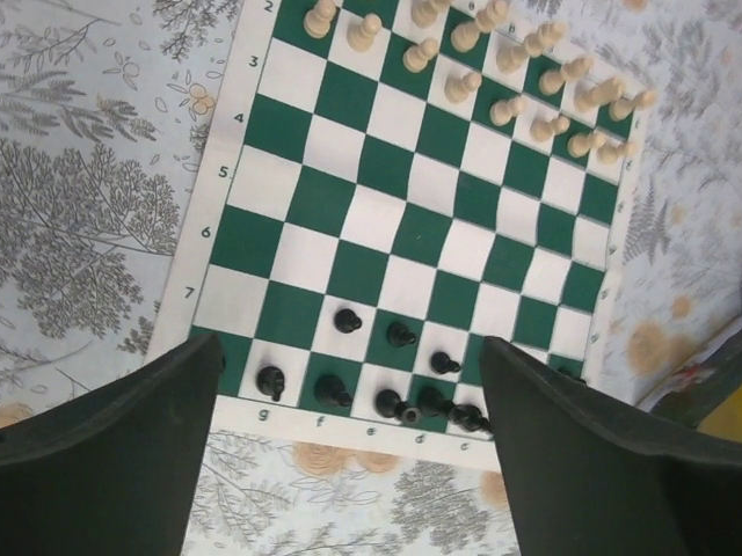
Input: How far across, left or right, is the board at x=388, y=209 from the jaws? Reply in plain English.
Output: Something like 0.8 inches right.
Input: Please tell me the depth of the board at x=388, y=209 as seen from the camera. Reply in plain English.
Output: Roughly 13.1 inches.
